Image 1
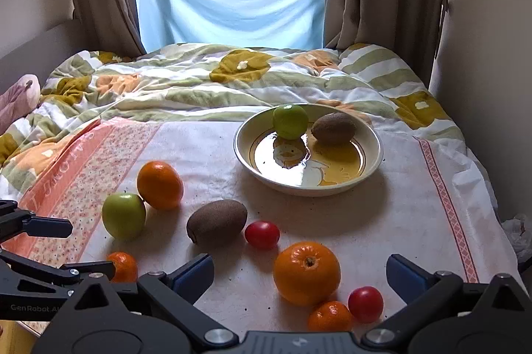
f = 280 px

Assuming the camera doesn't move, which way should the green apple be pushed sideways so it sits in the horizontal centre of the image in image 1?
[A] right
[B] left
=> [A] right
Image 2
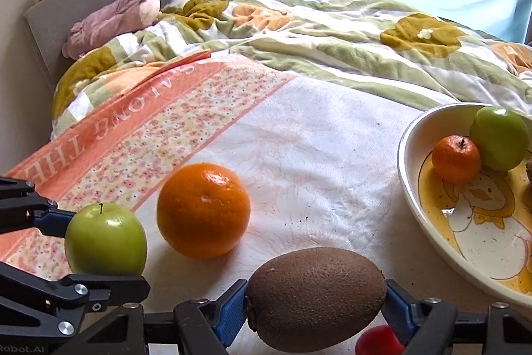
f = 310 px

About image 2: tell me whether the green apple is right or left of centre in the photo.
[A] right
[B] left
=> [B] left
